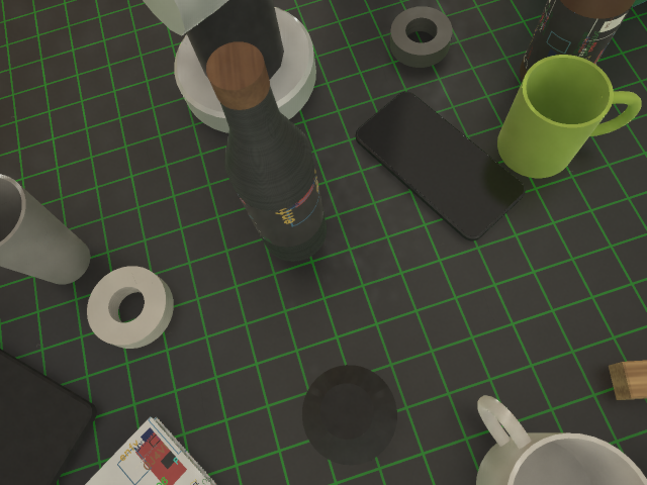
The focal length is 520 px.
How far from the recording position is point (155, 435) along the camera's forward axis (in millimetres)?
413

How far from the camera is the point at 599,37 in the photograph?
42.7 centimetres

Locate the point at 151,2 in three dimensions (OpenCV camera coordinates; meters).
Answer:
(-0.133, -0.186, 0.399)

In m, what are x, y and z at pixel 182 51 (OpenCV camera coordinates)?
(-0.141, -0.192, 0.517)

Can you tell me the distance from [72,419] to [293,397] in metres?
0.182

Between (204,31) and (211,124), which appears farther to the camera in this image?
(211,124)

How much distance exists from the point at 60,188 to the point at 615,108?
1.800 feet

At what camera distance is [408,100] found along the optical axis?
508mm

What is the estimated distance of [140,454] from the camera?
0.410 meters

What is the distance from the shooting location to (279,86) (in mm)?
493

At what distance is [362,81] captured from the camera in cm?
53.0

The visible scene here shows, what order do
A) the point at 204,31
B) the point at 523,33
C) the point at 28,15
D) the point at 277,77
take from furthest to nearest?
1. the point at 28,15
2. the point at 523,33
3. the point at 277,77
4. the point at 204,31

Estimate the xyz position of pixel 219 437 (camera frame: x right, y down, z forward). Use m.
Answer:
(-0.085, 0.159, 0.421)

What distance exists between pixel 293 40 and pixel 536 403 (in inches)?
15.62

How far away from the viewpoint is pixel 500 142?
0.481 metres

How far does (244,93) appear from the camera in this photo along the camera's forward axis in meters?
0.261

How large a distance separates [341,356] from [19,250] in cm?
26.4

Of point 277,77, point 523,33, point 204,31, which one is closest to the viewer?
point 204,31

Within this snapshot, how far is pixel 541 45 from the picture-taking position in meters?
0.463

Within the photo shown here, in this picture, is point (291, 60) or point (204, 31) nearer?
point (204, 31)

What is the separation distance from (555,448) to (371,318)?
0.172 m

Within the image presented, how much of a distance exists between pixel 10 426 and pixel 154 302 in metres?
0.152
